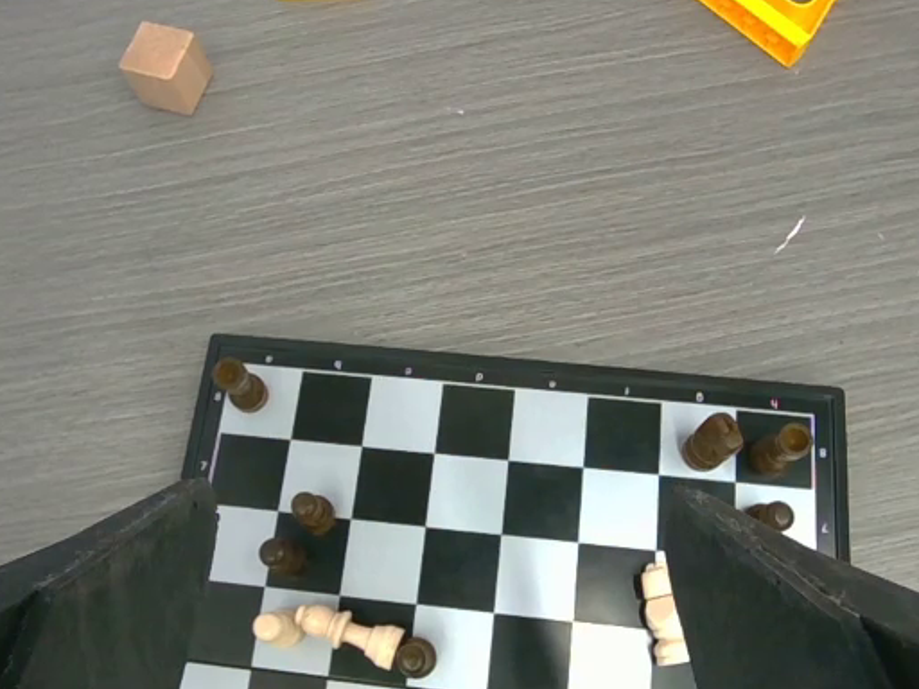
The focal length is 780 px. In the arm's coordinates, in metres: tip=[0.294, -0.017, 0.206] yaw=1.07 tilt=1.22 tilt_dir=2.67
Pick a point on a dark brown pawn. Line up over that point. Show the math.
Dark brown pawn: at (236, 381)
Where the gripper would land: (468, 597)
Error right in the image ≈ -0.093 m
Error up in the image ≈ 0.083 m
Image right, in the arm's axes = (cos(yaw), sin(yaw)) = (cos(1.07), sin(1.07)) = (0.480, 0.877)
Image up, in the arm's axes = (-sin(yaw), cos(yaw)) = (-0.877, 0.480)
Move = error right × image right + error up × image up = -0.093 × (0.480, 0.877) + 0.083 × (-0.877, 0.480) = (-0.117, -0.042) m
Target = tip + move = (0.294, -0.017) + (-0.117, -0.042) = (0.177, -0.059) m
Distance to move = √((-0.117)² + (-0.042)²) = 0.124 m
Lined up to begin with (within 0.02 m)? 0.124 ≥ 0.02, so no
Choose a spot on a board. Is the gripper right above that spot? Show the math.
Board: at (496, 465)
Where the gripper would land: (468, 597)
Error right in the image ≈ 0.012 m
Error up in the image ≈ 0.055 m
Image right, in the arm's axes = (cos(yaw), sin(yaw)) = (cos(1.07), sin(1.07)) = (0.480, 0.877)
Image up, in the arm's axes = (-sin(yaw), cos(yaw)) = (-0.877, 0.480)
Move = error right × image right + error up × image up = 0.012 × (0.480, 0.877) + 0.055 × (-0.877, 0.480) = (-0.042, 0.037) m
Target = tip + move = (0.294, -0.017) + (-0.042, 0.037) = (0.252, 0.020) m
Distance to move = √((-0.042)² + 0.037²) = 0.056 m
Lined up (within 0.02 m)? 0.056 ≥ 0.02, so no
